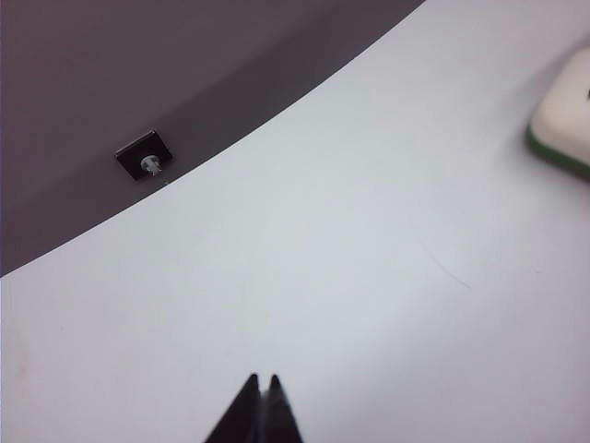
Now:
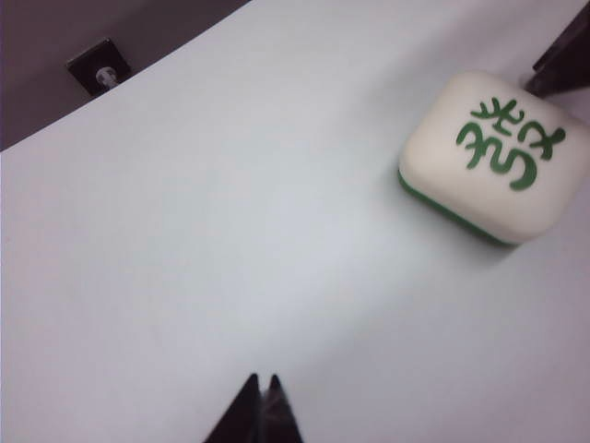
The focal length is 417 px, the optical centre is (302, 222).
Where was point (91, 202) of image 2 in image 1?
[141, 292]
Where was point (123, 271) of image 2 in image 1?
[168, 360]
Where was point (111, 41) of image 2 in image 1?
[156, 132]
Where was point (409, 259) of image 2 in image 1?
[445, 350]
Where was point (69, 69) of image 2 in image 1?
[117, 158]
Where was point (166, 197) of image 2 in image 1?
[209, 287]
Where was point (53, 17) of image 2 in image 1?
[106, 115]
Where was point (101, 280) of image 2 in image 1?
[147, 369]
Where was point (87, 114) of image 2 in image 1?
[140, 211]
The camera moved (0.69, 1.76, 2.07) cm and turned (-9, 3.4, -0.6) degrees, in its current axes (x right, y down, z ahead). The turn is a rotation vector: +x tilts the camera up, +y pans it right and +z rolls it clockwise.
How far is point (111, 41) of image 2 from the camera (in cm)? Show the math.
Same point in image 1: (156, 132)
Lens distortion: small
Corrected for the turn = (156, 132) rotated by (9, -3.4, 0.6) degrees = (121, 56)
Parallax in y = 56 - 41 = 15 px
Pixels from centre = 56 - 222 = -166 px
Depth = (focal length * move down - pixels from centre * move ahead) / parallax = (417 * 1.76 - (-166) * 2.07) / 15 = (733.92 - (-343.62)) / 15 = 1077.54 / 15 = 71.8 cm
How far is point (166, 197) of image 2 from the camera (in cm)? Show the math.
Same point in image 1: (209, 287)
Lens distortion: small
Corrected for the turn = (209, 287) rotated by (9, -3.4, 0.6) degrees = (184, 220)
Parallax in y = 220 - 197 = 23 px
Pixels from centre = 220 - 222 = -2 px
Depth = (focal length * move down - pixels from centre * move ahead) / parallax = (417 * 1.76 - (-2) * 2.07) / 23 = (733.92 - (-4.14)) / 23 = 738.06 / 23 = 32.1 cm
